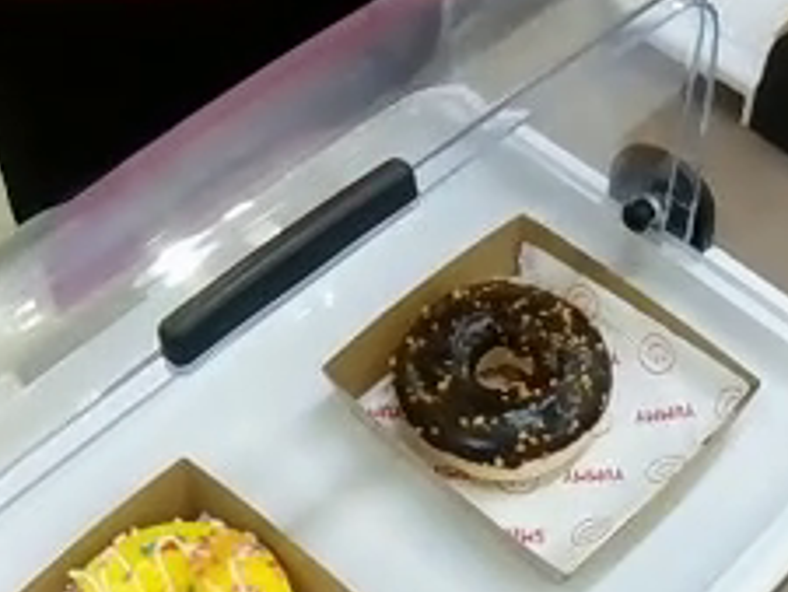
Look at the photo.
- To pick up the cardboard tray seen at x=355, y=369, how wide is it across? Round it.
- 0.14m.
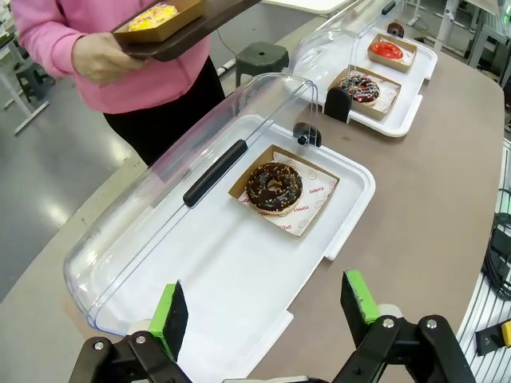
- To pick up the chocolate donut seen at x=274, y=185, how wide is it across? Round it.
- 0.09m.
